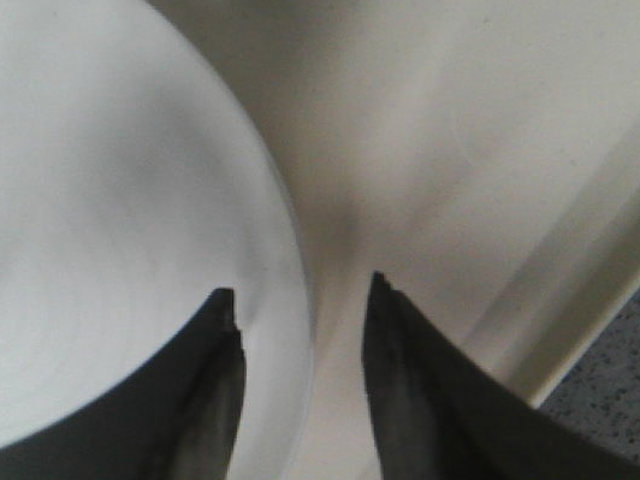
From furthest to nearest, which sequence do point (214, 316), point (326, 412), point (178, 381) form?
point (326, 412)
point (214, 316)
point (178, 381)

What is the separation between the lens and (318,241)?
0.142 meters

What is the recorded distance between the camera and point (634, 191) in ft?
0.443

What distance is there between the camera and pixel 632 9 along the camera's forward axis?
126mm

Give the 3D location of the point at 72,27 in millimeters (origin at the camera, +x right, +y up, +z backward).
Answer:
(-54, 47, -127)

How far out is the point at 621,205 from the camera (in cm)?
13.6

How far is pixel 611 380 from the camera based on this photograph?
0.491 feet

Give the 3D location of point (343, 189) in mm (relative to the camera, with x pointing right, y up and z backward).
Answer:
(6, 12, -138)

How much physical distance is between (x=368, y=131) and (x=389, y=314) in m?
0.045

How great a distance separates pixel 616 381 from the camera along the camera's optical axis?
150 millimetres

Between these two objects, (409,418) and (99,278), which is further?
(99,278)

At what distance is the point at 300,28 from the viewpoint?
12.9 cm

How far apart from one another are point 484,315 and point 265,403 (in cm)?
5.7

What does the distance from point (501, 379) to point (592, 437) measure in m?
0.028

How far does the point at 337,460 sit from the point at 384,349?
0.191ft

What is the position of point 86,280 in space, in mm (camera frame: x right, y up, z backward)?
(-58, -10, -146)

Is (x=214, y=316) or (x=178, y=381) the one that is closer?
(x=178, y=381)

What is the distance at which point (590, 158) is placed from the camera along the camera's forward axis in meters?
0.134

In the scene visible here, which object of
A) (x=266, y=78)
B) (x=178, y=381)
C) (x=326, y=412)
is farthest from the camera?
(x=326, y=412)

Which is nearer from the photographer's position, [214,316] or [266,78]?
[214,316]

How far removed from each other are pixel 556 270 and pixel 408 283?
35mm

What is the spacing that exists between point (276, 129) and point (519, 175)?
0.057 meters

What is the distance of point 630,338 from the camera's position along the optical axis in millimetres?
147
